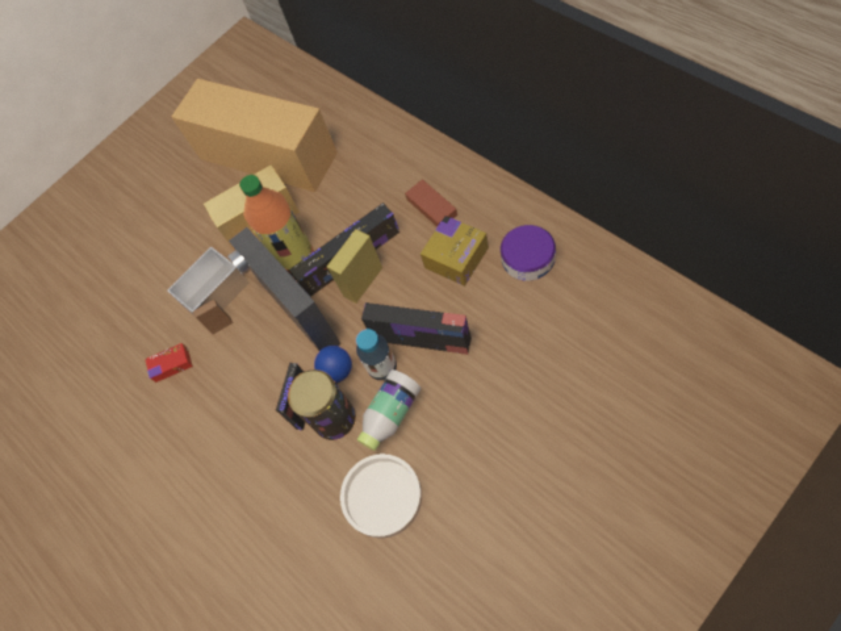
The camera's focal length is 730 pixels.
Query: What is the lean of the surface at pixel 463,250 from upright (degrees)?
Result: 90 degrees.
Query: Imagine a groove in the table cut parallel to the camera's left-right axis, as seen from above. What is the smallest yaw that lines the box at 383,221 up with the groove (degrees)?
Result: 37 degrees.
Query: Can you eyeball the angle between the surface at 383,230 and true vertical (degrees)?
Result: 1 degree.
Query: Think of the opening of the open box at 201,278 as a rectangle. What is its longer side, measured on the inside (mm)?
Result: 95 mm.
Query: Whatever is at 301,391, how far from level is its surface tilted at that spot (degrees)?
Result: 0 degrees.
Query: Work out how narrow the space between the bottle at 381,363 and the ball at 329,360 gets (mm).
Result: 18 mm.
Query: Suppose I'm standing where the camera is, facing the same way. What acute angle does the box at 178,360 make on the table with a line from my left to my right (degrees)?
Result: 22 degrees.
